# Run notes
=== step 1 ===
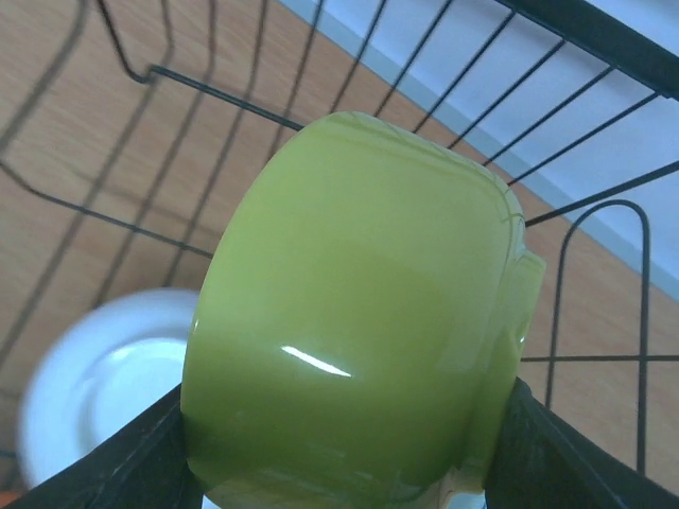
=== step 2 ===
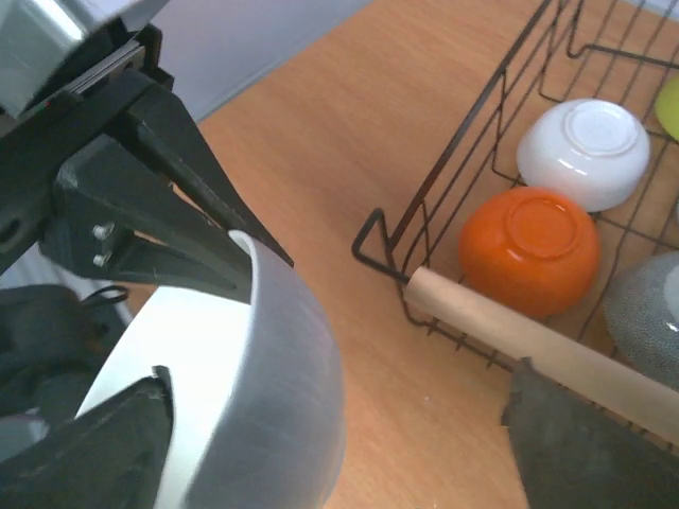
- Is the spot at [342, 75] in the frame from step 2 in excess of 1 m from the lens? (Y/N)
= N
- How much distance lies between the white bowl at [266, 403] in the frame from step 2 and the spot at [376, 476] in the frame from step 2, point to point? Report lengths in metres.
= 0.291
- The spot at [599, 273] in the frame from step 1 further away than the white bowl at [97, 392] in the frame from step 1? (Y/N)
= Y
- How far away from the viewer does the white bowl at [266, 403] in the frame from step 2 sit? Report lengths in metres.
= 0.090
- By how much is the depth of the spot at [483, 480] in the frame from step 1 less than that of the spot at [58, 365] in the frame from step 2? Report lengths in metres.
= 0.194
